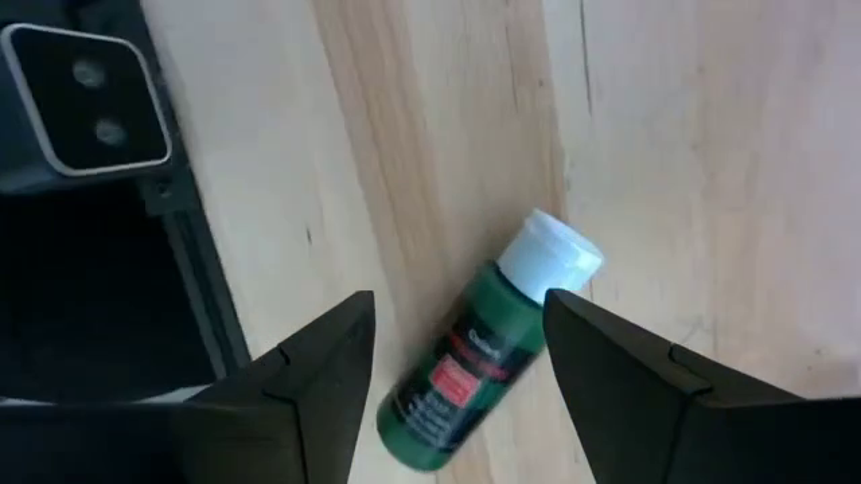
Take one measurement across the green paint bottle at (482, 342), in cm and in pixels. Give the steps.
True span ≈ 2.7 cm
Edge pixels: (454, 321), (523, 372)
Apparent span = sqrt((523 - 454)^2 + (372 - 321)^2) = 86 px
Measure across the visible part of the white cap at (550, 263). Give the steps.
True span ≈ 2.5 cm
Edge pixels: (516, 238), (583, 287)
Apparent span = sqrt((583 - 516)^2 + (287 - 238)^2) = 83 px
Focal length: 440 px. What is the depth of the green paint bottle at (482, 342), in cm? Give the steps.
Distance from the camera = focal length * true span / apparent span = 440 * 2.7 / 86 = 13.8 cm
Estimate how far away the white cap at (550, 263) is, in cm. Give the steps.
Distance from the camera = focal length * true span / apparent span = 440 * 2.5 / 83 = 13.3 cm
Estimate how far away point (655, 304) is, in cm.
15.7
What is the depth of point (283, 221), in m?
0.17
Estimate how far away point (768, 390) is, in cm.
6.3
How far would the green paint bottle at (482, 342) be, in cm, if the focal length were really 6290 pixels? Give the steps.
Distance from the camera = focal length * true span / apparent span = 6290 * 2.7 / 86 = 197.5 cm
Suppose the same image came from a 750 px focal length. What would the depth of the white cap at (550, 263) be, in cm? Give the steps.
Distance from the camera = focal length * true span / apparent span = 750 * 2.5 / 83 = 22.6 cm
